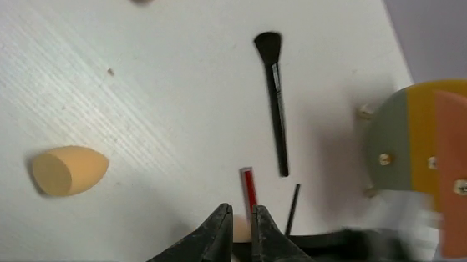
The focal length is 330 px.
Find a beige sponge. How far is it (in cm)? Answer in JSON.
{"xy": [65, 171], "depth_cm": 25.0}
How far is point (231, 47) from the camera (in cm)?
38.9
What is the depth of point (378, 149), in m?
0.548
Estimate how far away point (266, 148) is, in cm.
43.6
